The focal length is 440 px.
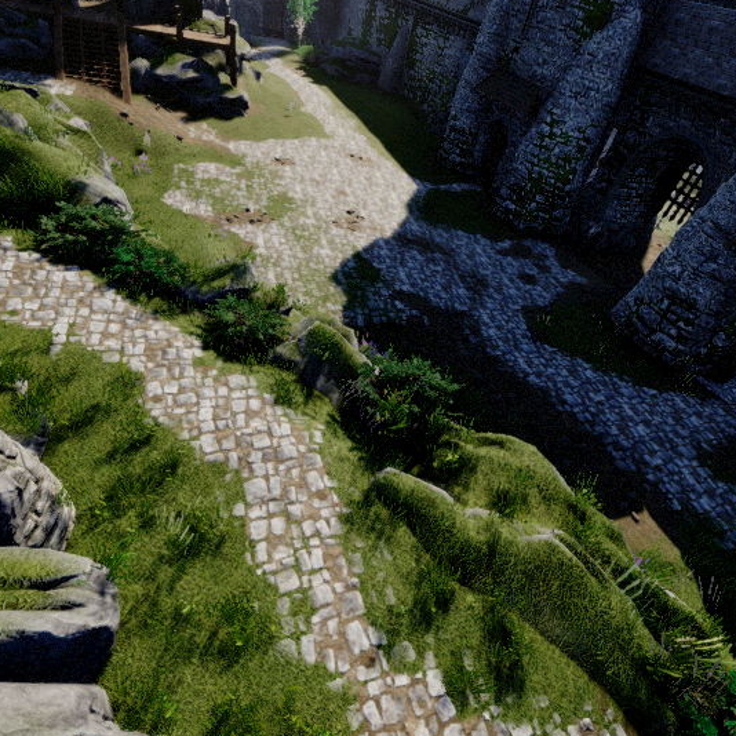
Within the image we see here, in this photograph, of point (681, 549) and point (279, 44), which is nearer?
point (681, 549)

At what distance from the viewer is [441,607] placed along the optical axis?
7.11 meters

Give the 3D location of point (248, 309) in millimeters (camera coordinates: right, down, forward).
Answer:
(-3079, -1494, 11482)

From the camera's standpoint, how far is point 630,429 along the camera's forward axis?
14.7 meters

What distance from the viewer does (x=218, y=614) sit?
6.46 meters

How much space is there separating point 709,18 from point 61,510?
2847cm

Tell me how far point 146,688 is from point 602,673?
22.0 feet

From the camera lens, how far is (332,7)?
60962mm

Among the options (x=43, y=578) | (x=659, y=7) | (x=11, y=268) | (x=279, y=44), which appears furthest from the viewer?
(x=279, y=44)

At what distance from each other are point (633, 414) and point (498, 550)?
10.5 metres

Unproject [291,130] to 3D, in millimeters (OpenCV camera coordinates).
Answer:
(-5180, -16108, 30429)

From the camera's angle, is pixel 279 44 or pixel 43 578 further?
pixel 279 44

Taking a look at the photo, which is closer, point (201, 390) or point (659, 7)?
point (201, 390)

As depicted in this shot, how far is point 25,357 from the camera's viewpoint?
8.92 m

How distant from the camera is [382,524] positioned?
8010 mm

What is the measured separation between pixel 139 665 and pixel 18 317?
779 cm

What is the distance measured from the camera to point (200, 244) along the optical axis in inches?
664

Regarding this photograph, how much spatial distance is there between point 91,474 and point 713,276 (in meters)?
20.4

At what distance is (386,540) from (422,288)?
1270cm

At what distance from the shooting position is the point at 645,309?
727 inches

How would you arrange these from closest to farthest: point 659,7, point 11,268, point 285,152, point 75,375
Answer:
point 75,375, point 11,268, point 659,7, point 285,152

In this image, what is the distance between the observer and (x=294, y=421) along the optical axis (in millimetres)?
9463

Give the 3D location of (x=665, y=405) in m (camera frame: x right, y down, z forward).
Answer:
(11.00, 1.43, 16.21)
